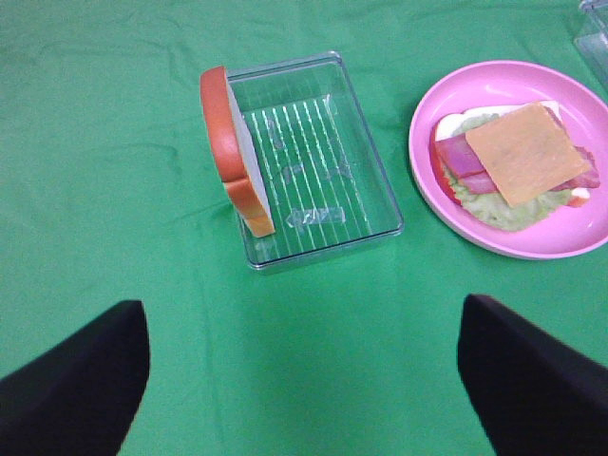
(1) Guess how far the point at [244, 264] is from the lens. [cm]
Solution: ~41.9 centimetres
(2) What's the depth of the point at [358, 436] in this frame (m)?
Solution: ~0.368 metres
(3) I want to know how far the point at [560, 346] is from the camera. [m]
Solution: ~0.092 metres
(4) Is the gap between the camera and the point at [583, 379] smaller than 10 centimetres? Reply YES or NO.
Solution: YES
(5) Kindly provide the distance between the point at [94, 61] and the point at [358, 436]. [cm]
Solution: ~44.9 centimetres
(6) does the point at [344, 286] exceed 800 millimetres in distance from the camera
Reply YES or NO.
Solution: NO
